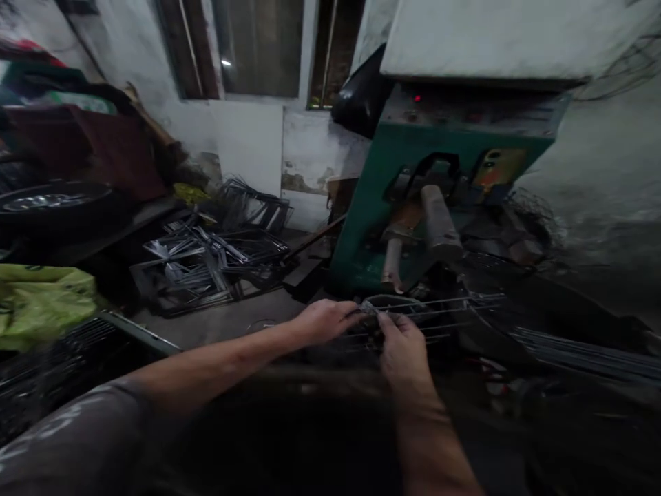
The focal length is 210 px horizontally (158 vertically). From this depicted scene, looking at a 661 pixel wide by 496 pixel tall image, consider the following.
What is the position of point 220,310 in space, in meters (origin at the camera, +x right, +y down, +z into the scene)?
(-0.540, 0.408, 0.995)

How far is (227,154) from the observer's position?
1261 mm

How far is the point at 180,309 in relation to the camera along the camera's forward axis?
96.8cm

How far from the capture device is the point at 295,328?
11.59 inches

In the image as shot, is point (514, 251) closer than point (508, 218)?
Yes

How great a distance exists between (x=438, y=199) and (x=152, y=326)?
1.221m

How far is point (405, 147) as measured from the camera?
1.811 feet

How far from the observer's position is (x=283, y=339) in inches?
11.24

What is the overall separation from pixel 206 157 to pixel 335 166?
0.855 m

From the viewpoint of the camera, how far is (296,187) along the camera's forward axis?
4.562 feet

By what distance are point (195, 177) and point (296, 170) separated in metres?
0.773

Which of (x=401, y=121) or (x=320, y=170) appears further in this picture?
(x=320, y=170)

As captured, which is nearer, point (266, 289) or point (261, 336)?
point (261, 336)

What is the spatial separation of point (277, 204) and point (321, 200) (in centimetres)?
31.6

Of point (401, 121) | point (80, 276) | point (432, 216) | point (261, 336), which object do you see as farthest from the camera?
point (80, 276)

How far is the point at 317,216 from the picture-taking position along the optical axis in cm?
152.9

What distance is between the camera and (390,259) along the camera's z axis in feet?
1.989

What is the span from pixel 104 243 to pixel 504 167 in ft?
4.546

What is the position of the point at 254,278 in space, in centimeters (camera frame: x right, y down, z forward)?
(-43.4, 22.9, 118.0)

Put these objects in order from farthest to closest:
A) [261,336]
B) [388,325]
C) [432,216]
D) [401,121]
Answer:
[401,121], [432,216], [388,325], [261,336]

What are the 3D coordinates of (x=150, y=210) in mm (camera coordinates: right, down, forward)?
(-995, -275, 1075)

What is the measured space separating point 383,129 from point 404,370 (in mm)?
627

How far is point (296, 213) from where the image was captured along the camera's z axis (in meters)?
1.522
